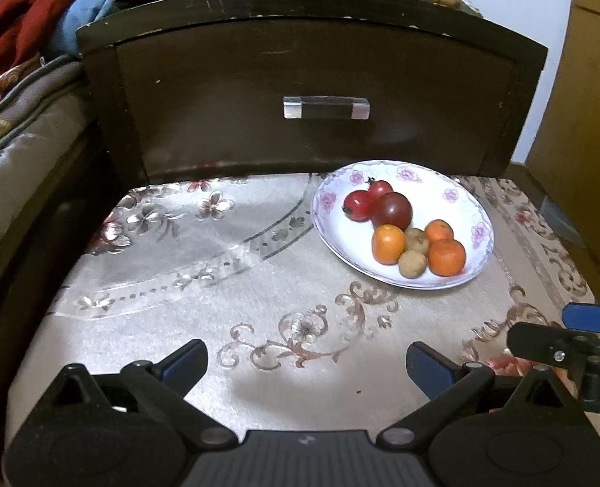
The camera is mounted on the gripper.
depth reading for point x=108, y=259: 278 millimetres
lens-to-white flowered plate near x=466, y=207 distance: 304 millimetres
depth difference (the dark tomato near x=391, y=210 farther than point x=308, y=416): 88 millimetres
